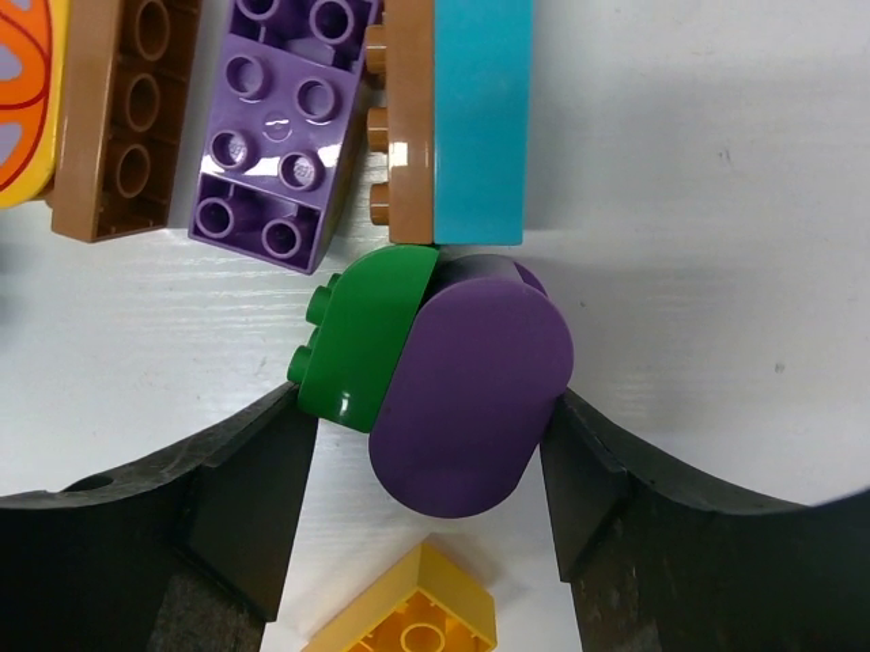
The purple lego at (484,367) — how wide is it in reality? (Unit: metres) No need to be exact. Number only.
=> 0.04
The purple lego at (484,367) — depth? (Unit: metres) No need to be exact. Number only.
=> 0.12
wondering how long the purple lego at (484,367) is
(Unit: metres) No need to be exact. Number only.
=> 0.07
